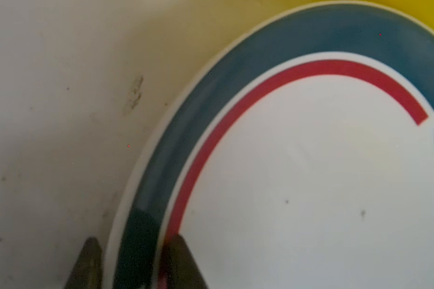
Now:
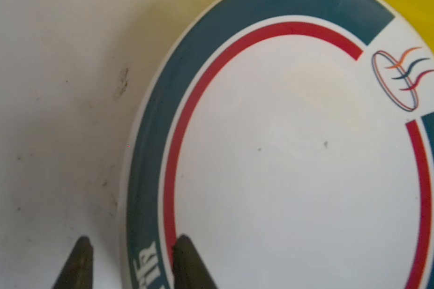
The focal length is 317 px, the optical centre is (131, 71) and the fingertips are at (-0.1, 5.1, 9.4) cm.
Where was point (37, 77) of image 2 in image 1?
[31, 84]
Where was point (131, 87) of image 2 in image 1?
[144, 102]
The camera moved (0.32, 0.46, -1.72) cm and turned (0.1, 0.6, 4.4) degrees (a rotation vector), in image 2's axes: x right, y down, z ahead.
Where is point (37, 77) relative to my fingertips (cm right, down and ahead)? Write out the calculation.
In image 1: (31, 84)
Lens distortion: small
With the camera's turn undone = (31, 84) rotated by (-0.1, -0.6, -4.4) degrees = (29, 92)
Shift in y = 92 - 77 = 15 px
Pixels from centre = 92 - 71 = 21 px
Depth = (focal length * move down - pixels from centre * move ahead) / shift = (317 * 0.46 - 21 * (-1.72)) / 15 = (145.82 - (-36.12)) / 15 = 181.94 / 15 = 12.1 cm
Right of the camera = (x - centre x) * depth / focal length = (37 - 131) * 12.1 / 317 = -3.6 cm
Down from the camera = (y - centre y) * depth / focal length = (77 - 71) * 12.1 / 317 = 0.2 cm
Offset = (right, down, depth) - fingertips = (-3.6, 0.2, 12.1) - (-0.1, 5.1, 9.4) = (-3.5, -4.9, 2.7) cm
Between the fingers? no
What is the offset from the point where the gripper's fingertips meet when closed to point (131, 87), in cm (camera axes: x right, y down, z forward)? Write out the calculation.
In image 1: (144, 102)
Lens distortion: small
With the camera's turn undone = (144, 102) rotated by (-0.1, -0.6, -4.4) degrees = (143, 102)
Shift in y = 102 - 87 = 15 px
Pixels from centre = 102 - 71 = 31 px
Depth = (focal length * move down - pixels from centre * move ahead) / shift = (317 * 0.46 - 31 * (-1.72)) / 15 = (145.82 - (-53.32)) / 15 = 199.14 / 15 = 13.3 cm
Right of the camera = (x - centre x) * depth / focal length = (131 - 131) * 13.3 / 317 = 0.0 cm
Down from the camera = (y - centre y) * depth / focal length = (87 - 71) * 13.3 / 317 = 0.7 cm
Offset = (right, down, depth) - fingertips = (0.0, 0.7, 13.3) - (-0.1, 5.1, 9.4) = (0.1, -4.4, 3.9) cm
Between the fingers? no
